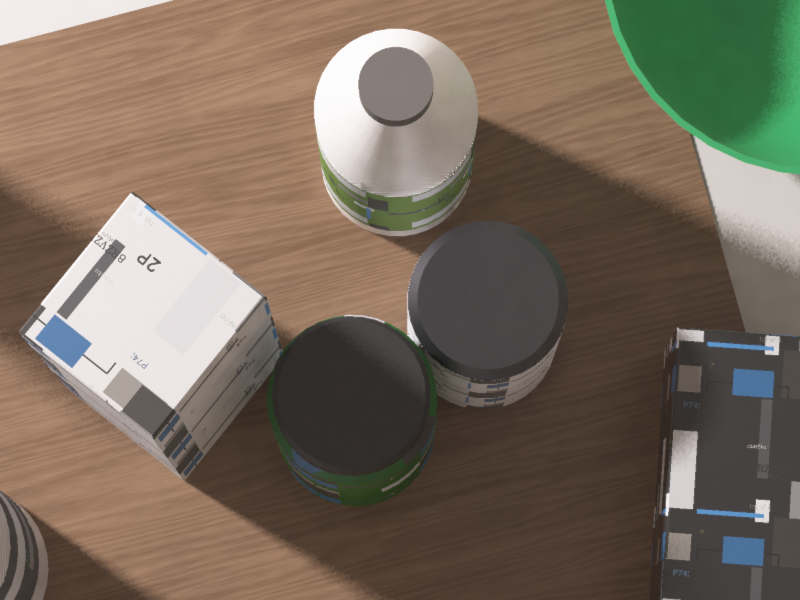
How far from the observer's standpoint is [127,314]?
1.36 meters

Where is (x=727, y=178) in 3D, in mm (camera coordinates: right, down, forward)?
(146, -54, 1567)

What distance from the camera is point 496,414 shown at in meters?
1.55

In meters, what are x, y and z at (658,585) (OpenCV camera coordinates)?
(0.109, 0.121, 1.483)

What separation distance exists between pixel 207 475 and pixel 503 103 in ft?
0.70

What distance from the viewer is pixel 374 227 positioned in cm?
154.6

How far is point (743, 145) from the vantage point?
152.7 cm

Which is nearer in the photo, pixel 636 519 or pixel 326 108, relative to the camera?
pixel 326 108

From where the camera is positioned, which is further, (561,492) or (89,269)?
(561,492)

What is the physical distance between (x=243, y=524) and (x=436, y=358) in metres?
0.16

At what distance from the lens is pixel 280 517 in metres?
1.54

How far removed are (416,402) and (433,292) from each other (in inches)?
2.01

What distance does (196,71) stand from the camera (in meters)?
1.57

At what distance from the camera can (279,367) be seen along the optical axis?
1.41 meters

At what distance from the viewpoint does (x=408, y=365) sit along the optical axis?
4.636 ft

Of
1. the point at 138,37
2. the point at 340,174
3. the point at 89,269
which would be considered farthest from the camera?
the point at 138,37

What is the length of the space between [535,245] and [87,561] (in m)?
0.26

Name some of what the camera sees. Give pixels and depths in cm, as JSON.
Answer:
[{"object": "box", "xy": [156, 335], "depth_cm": 135.9}, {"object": "can", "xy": [487, 312], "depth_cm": 143.4}]
